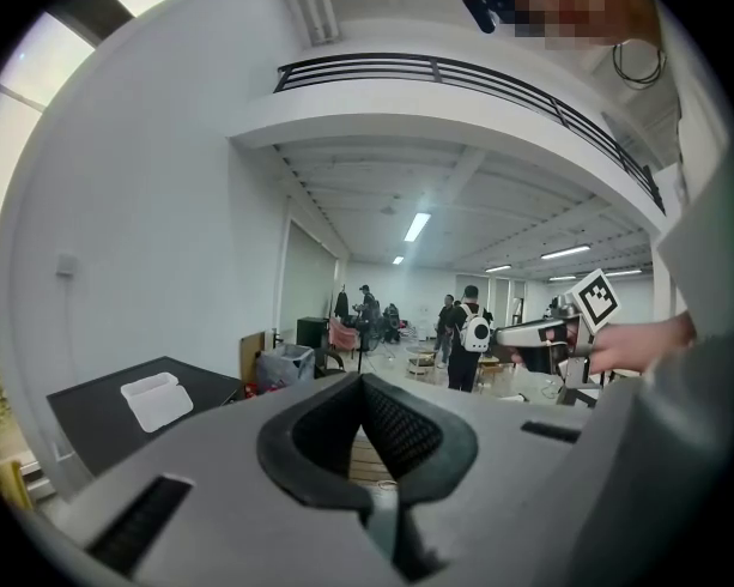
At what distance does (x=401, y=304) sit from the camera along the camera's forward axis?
4.729m

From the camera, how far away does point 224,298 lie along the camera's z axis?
4.196ft

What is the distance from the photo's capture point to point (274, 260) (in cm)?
203.8

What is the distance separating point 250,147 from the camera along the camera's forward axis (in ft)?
3.564

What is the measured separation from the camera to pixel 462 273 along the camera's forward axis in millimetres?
4608

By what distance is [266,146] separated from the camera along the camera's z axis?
1297 mm

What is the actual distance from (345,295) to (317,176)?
3323 mm

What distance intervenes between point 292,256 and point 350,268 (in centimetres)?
231.4

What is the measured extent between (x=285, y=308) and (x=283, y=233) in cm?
120.3

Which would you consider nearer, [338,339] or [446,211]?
[446,211]

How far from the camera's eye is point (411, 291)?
186.33 inches

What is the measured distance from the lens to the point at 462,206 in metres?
2.113

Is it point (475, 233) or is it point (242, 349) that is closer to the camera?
point (242, 349)

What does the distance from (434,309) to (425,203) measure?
3.022 m

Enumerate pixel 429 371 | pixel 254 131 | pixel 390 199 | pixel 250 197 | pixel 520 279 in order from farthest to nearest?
pixel 520 279 > pixel 429 371 > pixel 390 199 > pixel 250 197 > pixel 254 131

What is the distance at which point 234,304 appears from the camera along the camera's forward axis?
1.403m

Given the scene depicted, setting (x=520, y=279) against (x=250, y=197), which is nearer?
(x=250, y=197)

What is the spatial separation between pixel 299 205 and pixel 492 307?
509.1cm

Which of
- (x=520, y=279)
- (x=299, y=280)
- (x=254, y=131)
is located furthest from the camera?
(x=520, y=279)

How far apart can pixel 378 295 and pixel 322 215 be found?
2541mm

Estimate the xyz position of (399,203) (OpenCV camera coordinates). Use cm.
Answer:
(50.6, -138.7, 255.0)

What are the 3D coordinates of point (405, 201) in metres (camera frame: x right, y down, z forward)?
(0.577, -1.354, 2.446)

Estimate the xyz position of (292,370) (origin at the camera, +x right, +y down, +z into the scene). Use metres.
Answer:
(-0.749, 0.796, 1.678)
